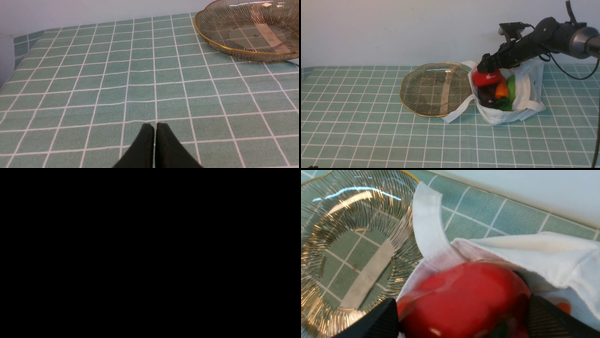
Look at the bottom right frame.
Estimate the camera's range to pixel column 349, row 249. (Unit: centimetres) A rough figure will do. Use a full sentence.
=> Seen from the camera, pixel column 349, row 249 lies at a depth of 27 centimetres.
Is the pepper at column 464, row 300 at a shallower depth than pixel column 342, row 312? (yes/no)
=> Yes
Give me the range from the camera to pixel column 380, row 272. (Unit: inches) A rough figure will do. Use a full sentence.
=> Pixel column 380, row 272 has a depth from the camera of 10 inches.
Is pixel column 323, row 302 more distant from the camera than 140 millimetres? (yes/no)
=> Yes
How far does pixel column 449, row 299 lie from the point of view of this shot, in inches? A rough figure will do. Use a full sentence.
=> The estimated depth of pixel column 449, row 299 from the camera is 4 inches.
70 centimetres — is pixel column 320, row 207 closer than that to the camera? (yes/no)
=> Yes
